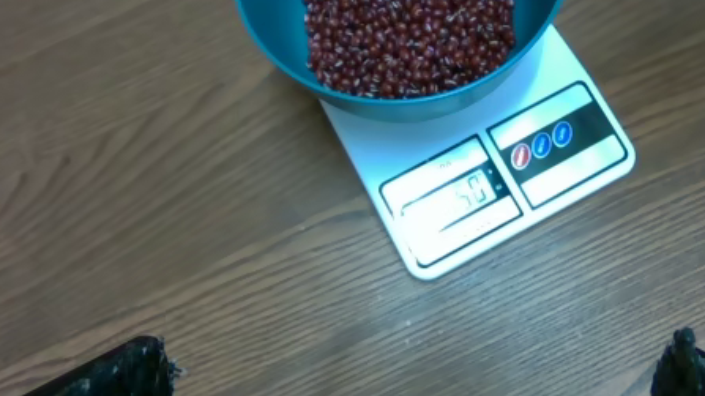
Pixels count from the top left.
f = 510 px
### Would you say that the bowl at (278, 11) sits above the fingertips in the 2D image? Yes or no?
Yes.

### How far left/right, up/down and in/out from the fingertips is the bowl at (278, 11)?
Approximately 79mm left, 34mm up and 230mm forward.

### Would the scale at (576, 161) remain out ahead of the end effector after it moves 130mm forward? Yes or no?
Yes

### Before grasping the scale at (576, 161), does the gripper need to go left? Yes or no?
No

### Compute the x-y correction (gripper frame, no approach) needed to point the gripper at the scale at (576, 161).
Move the gripper 93mm right and 49mm down.

